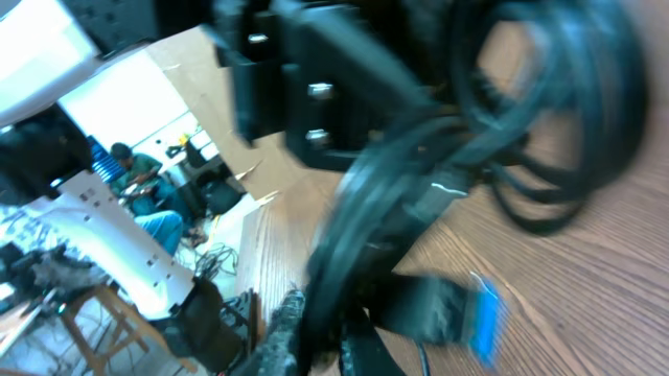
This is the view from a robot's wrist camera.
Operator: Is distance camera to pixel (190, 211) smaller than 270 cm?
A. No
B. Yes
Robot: A. No
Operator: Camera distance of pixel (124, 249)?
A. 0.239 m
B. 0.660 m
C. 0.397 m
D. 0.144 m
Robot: C. 0.397 m
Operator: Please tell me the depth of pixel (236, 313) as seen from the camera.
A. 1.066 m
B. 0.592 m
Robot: B. 0.592 m
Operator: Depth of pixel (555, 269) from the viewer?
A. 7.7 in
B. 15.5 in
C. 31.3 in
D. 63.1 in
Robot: B. 15.5 in
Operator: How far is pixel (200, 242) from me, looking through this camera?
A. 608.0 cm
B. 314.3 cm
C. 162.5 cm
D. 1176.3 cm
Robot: B. 314.3 cm
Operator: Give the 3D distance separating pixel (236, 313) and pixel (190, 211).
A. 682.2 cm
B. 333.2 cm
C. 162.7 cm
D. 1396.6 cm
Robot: B. 333.2 cm
